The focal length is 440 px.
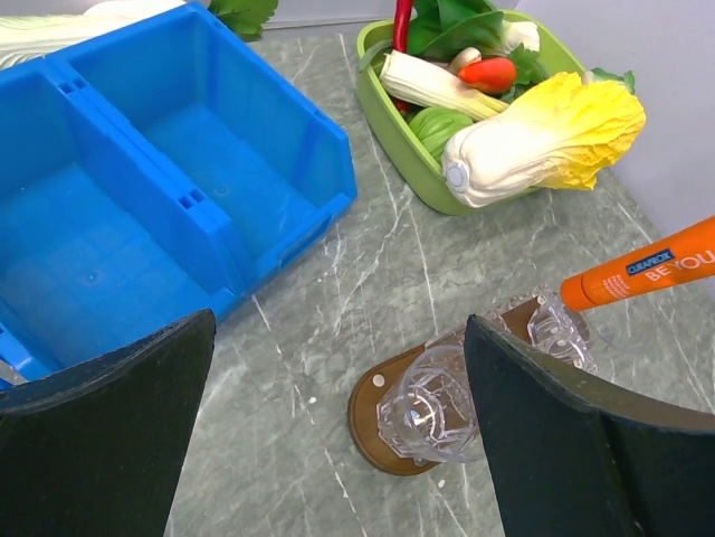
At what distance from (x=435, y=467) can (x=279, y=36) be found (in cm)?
57.6

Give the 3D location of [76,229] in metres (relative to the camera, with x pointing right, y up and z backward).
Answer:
(-0.259, 0.038, -0.401)

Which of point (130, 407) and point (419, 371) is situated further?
point (419, 371)

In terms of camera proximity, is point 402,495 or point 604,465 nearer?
point 604,465

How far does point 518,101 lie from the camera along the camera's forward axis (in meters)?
0.453

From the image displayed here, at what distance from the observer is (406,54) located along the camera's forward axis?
0.548 m

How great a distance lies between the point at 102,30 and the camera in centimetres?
42.5

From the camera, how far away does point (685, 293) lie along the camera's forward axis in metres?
0.614

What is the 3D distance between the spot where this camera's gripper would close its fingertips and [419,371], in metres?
0.193

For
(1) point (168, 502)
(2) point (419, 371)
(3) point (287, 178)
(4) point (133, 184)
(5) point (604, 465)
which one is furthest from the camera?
(3) point (287, 178)

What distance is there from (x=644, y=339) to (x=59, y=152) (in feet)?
2.263

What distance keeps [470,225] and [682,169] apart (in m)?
0.370

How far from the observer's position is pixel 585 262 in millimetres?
581

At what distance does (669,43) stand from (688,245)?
20.29 inches

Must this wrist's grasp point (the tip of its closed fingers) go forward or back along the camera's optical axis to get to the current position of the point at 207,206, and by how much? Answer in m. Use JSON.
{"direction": "forward", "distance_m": 0.180}

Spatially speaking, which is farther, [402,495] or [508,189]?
[508,189]

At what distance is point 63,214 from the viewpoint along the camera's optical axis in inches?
15.87

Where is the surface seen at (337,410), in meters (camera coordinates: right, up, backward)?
(-0.017, -0.128, -0.405)

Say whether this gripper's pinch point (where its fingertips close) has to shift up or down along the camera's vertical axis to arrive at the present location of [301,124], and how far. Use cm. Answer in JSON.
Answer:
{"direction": "up", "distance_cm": 15.8}

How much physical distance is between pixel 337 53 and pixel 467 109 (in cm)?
22.0

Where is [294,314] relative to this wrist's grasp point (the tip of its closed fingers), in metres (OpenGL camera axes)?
(-0.055, -0.025, -0.282)

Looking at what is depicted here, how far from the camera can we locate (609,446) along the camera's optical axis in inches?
2.56

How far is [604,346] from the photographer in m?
0.529

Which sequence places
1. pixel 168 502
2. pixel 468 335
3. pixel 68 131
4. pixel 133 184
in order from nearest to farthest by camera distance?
pixel 168 502
pixel 468 335
pixel 133 184
pixel 68 131

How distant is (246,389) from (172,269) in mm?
133

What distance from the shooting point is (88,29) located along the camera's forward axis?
421mm

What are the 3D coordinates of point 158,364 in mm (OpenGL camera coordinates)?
(-48, -23, -106)
